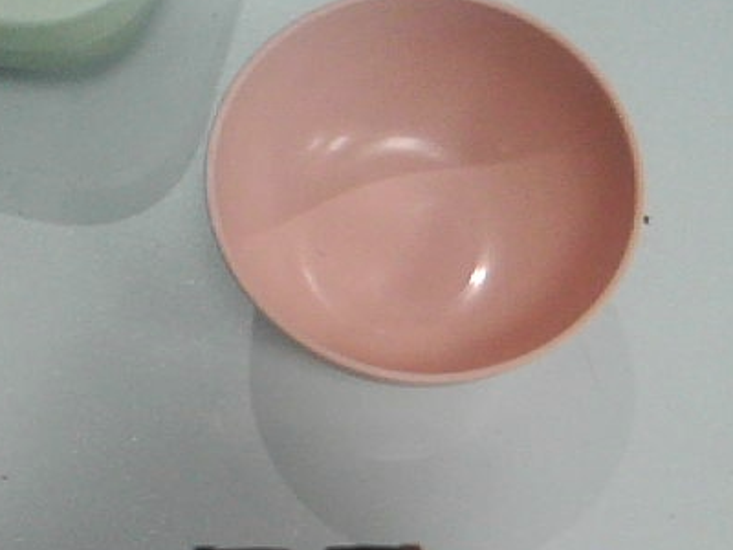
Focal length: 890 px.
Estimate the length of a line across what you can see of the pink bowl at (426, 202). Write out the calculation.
True size ≈ 12.8 cm
Edge pixels: (274, 36), (569, 330)
Size in the image = √((569 − 274)² + (330 − 36)²) = 416 px
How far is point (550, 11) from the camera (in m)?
0.36
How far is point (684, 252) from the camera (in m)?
0.33
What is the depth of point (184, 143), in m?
0.34
